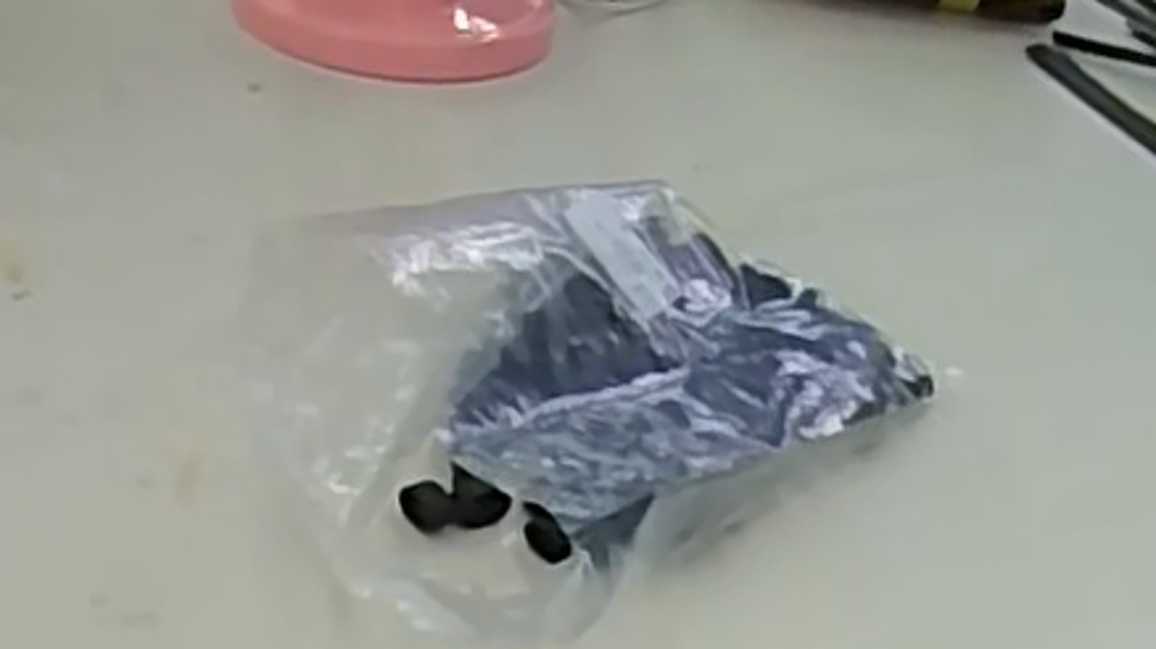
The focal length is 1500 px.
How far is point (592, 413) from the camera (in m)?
0.490
